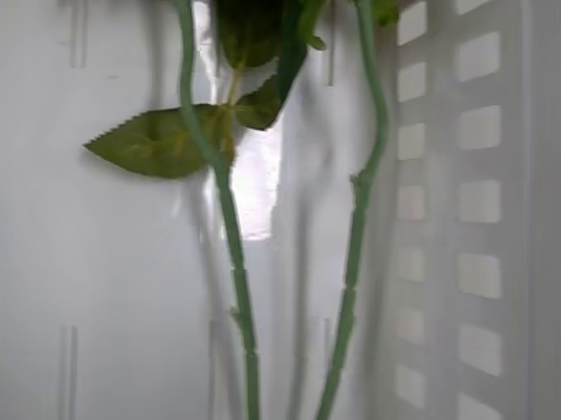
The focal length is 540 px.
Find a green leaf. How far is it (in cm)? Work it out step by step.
Location: (263, 107)
Endpoints: (241, 123), (278, 96)
Span in the image = sqrt((278 - 241)^2 + (123 - 96)^2) = 46 px
True span: about 1.8 cm
Depth = focal length * true span / span in the image = 540 * 1.8 / 46 = 21.1 cm
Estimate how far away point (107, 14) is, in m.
0.219
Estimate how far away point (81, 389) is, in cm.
21.1
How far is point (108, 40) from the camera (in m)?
0.219
